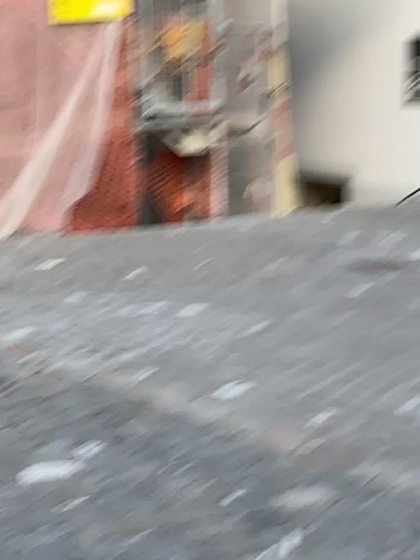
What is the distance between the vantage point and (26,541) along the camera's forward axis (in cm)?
298

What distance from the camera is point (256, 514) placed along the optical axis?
3200 millimetres

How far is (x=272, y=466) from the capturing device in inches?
142

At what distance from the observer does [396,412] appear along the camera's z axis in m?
4.14

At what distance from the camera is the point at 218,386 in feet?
14.9
